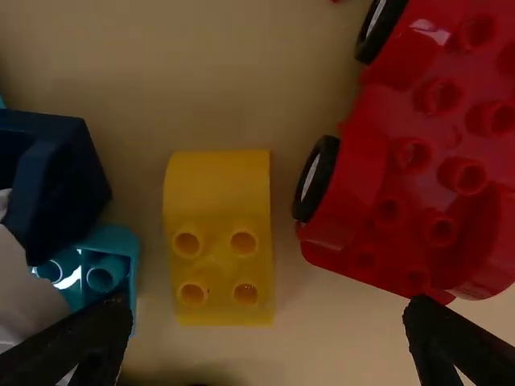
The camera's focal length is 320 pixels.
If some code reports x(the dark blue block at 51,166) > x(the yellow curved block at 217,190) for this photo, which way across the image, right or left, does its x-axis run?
Left
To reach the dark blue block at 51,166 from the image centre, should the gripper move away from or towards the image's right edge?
Away from
